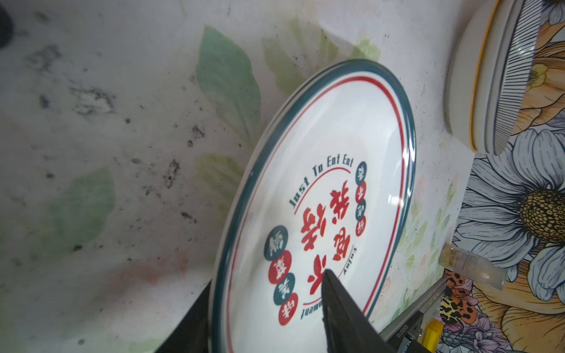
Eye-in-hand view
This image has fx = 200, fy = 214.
(1) Dragging the small bottle @ [468, 264] to the left in the image: toward the centre or away from the centre?
a. toward the centre
b. away from the centre
Solution: a.
(2) If you swept your gaze across the photo from one side edge to the other, which edge, left or right, should you start from to reach the small bottle @ [468, 264] as late as possible?
a. left
b. right
Solution: a.
